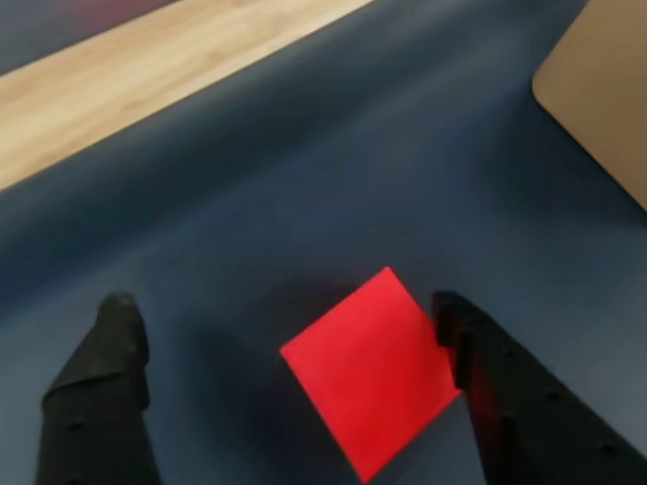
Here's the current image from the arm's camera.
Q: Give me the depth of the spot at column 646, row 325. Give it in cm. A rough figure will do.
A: 21 cm.
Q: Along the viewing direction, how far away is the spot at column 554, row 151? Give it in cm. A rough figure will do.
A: 24 cm.
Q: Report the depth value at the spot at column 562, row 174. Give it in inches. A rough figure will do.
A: 9 in.
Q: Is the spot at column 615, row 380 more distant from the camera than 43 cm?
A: No.
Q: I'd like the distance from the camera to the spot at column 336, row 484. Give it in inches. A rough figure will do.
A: 7 in.
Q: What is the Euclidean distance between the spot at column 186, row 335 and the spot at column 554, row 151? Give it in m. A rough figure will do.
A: 0.11 m.
